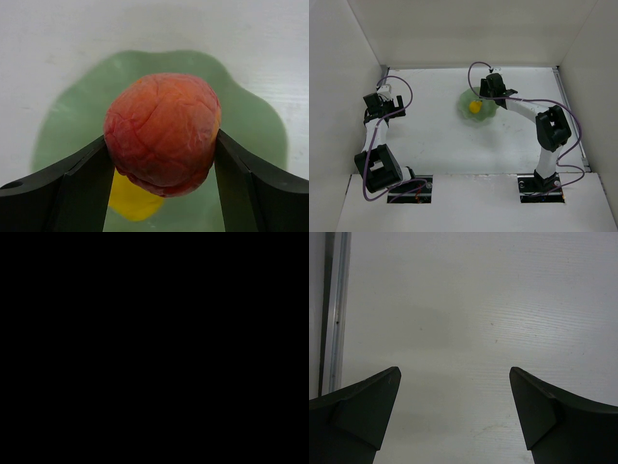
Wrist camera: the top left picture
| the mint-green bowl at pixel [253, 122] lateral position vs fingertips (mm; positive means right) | 71 |
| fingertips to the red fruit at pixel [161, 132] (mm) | 40 |
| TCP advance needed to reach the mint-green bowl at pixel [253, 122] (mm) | 36 |
